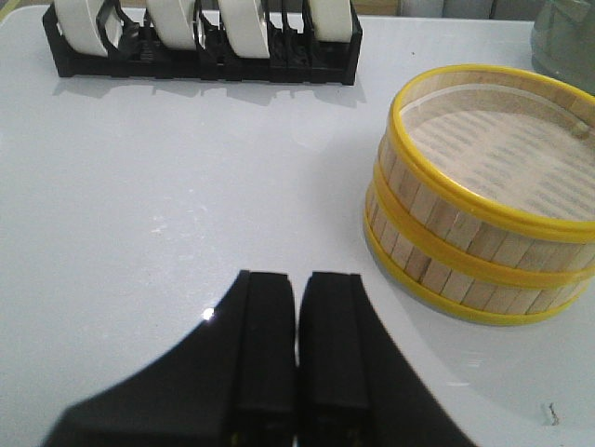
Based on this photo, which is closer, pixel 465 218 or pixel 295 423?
pixel 295 423

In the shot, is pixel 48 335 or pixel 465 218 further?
pixel 48 335

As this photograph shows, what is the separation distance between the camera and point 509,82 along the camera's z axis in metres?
0.458

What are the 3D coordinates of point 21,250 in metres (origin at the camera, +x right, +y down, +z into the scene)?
(-0.248, 0.042, 0.412)

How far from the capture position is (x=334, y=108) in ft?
2.023

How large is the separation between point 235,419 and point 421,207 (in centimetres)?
30.8

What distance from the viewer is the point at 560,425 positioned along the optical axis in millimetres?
343

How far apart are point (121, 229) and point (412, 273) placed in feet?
0.899

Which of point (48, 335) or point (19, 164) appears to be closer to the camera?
point (48, 335)

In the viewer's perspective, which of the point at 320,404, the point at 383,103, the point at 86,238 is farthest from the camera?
the point at 383,103

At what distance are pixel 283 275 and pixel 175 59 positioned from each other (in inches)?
23.04

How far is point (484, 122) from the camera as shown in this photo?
447 mm

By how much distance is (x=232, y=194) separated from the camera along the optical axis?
48.6 centimetres

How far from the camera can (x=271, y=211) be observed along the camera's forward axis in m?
0.472

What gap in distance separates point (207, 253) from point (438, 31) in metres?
0.613

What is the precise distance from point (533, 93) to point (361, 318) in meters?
0.445

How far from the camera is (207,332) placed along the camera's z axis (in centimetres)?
8.6

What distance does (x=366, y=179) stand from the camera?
20.51 inches

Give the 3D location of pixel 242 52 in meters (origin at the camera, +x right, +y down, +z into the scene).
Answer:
(-0.076, -0.204, 0.621)

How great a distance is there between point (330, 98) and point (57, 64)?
364 millimetres

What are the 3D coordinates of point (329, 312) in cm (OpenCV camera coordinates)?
(0.7, 2.3, 9.6)

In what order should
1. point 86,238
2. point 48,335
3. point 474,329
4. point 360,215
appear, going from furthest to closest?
point 360,215 > point 86,238 > point 474,329 > point 48,335

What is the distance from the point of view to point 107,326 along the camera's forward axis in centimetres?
36.8
